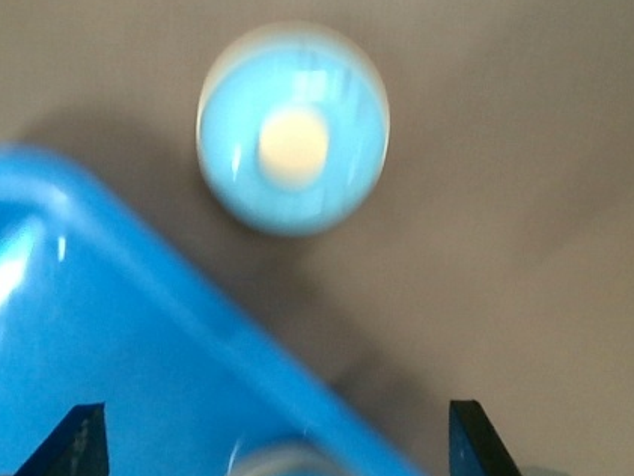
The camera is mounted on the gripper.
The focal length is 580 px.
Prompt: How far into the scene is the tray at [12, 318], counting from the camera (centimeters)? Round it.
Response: 21

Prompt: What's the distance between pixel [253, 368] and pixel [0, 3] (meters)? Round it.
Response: 0.14

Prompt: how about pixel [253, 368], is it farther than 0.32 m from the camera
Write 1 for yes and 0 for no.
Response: 0

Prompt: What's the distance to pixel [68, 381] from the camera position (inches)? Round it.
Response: 9

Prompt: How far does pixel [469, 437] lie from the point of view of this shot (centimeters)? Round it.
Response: 13

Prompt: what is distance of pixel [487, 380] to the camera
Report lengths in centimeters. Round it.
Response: 23

